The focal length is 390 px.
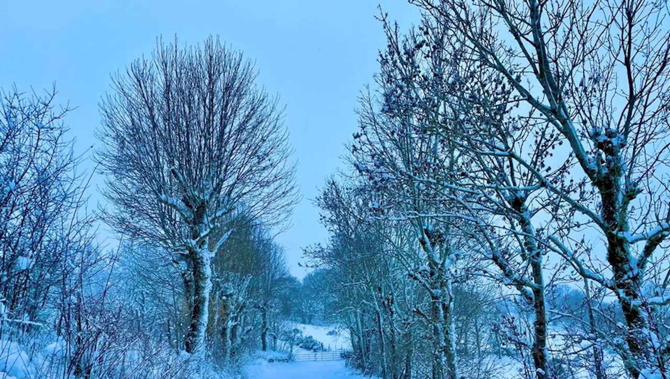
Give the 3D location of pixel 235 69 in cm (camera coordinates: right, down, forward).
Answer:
(-268, -323, 1036)

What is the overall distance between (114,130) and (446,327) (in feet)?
30.2

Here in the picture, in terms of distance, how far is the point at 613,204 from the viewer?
4.01 m

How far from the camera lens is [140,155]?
30.7ft

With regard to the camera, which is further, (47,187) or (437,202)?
(47,187)

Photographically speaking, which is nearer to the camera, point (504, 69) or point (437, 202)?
point (504, 69)

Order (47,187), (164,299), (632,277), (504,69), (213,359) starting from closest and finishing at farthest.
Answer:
(632,277) → (504,69) → (47,187) → (213,359) → (164,299)

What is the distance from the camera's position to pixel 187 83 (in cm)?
988

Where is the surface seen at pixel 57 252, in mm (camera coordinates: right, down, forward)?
(-4384, 992, 6078)

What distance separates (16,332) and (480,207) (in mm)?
6006

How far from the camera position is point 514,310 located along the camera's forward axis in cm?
548

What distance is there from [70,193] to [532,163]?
27.4ft

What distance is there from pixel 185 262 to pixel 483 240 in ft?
26.5

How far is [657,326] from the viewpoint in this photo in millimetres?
3051

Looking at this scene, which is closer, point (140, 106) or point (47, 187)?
point (47, 187)

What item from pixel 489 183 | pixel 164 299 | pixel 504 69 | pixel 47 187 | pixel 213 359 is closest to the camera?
pixel 504 69

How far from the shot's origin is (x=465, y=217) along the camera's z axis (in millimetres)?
4539

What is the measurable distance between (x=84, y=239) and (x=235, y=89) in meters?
5.82

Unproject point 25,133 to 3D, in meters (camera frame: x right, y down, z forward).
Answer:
(-5.83, -1.05, 7.27)

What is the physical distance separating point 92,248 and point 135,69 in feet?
16.5

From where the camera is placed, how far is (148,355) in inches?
210

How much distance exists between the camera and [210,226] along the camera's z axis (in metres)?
9.52

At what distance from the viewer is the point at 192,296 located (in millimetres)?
10664
